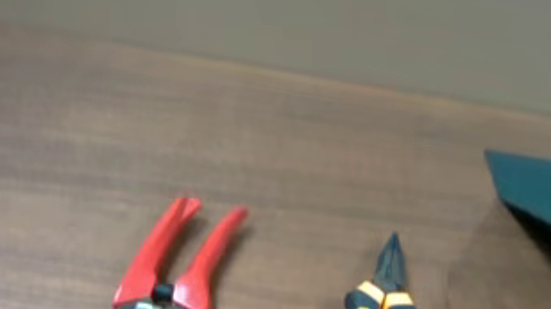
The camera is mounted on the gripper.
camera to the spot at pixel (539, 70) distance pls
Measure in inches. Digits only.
22.9

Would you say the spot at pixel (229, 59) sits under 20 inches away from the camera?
nope

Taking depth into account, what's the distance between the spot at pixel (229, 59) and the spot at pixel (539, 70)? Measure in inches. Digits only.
12.8

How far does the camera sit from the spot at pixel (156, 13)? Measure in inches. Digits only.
24.3

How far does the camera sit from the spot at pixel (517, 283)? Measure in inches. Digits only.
14.5

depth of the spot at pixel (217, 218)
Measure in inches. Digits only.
15.7

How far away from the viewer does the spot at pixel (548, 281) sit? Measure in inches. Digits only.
14.6

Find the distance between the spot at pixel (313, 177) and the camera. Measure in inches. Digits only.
17.9

